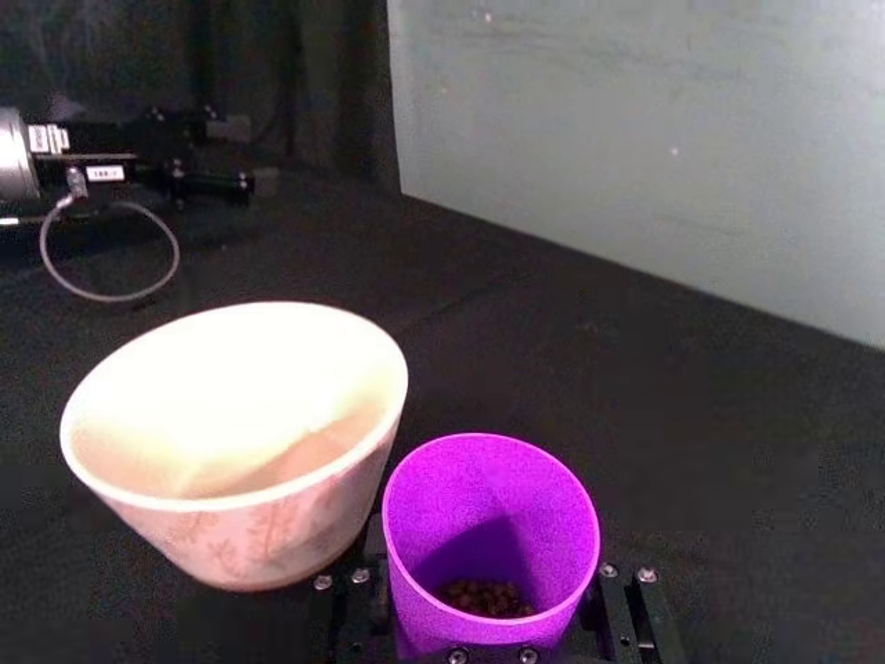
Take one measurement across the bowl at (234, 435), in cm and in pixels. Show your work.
True span ≈ 12.9 cm
Opposite edges: (148, 541), (346, 311)
Span in the image = √((346 − 148)² + (541 − 311)²) = 303 px
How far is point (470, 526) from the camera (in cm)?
16.9
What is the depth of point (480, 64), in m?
0.84
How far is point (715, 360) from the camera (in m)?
0.38
